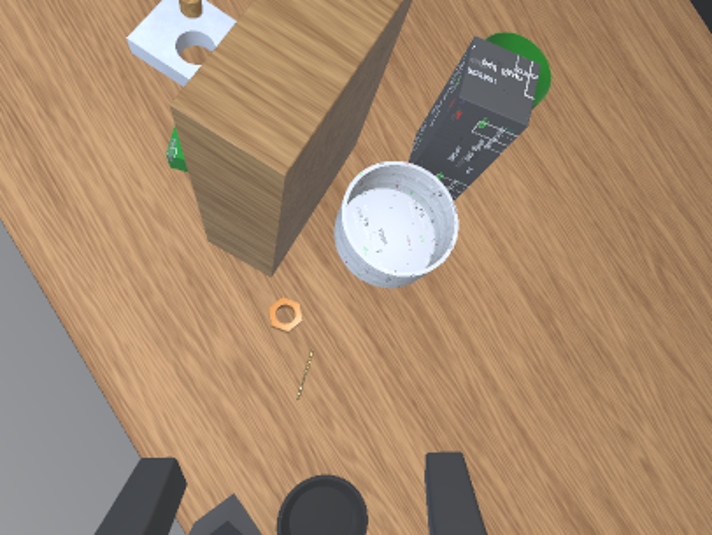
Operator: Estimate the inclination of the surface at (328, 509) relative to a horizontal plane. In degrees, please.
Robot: about 0°
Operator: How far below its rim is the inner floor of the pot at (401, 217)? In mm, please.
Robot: about 58 millimetres
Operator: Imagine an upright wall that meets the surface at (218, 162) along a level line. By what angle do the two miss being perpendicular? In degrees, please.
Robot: about 90°
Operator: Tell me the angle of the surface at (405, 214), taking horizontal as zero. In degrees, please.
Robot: about 0°
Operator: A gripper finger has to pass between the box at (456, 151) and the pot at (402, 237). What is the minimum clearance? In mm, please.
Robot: about 9 millimetres
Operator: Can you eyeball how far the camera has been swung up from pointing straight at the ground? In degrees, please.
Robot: about 19°
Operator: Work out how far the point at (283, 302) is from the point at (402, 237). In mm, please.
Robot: about 163 millimetres
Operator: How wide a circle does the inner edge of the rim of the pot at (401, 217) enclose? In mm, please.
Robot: about 120 millimetres
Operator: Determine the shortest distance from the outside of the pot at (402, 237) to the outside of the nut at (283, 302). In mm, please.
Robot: about 72 millimetres
